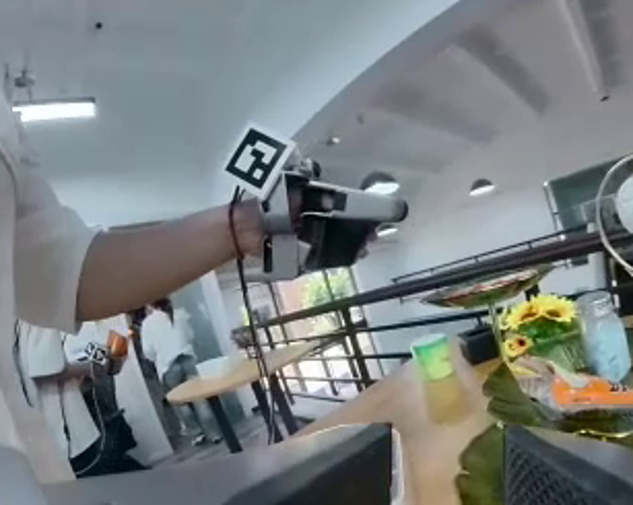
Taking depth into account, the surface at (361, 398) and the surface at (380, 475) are 779 millimeters apart.
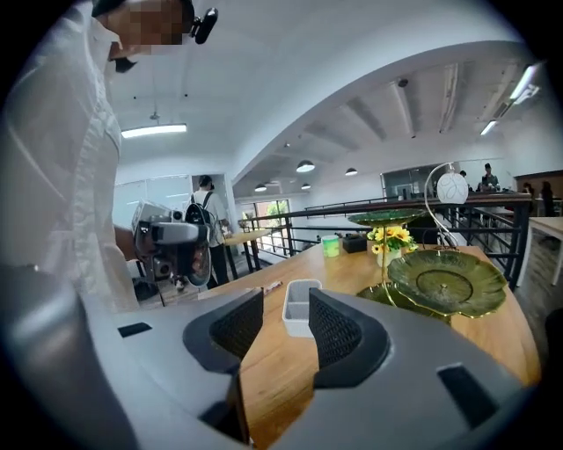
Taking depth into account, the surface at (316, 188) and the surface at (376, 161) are 3035 millimeters apart.
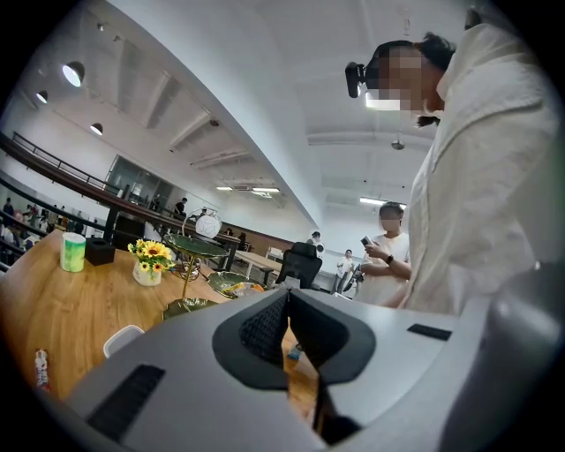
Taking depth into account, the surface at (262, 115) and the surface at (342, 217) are 4023 millimeters apart.
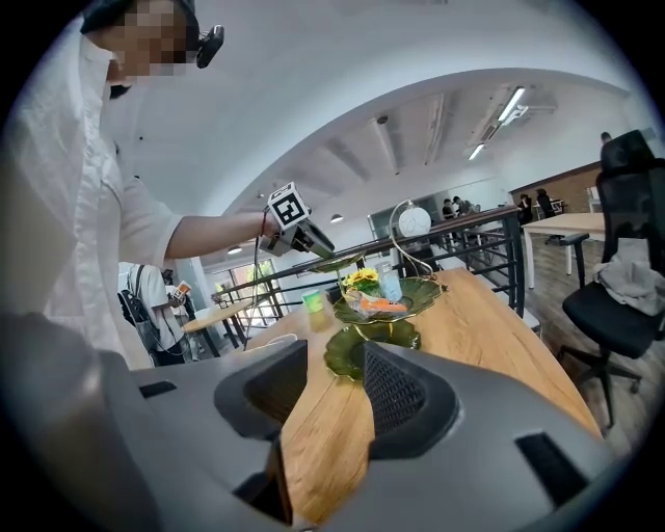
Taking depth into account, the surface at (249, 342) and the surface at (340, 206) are 6174 millimeters apart.
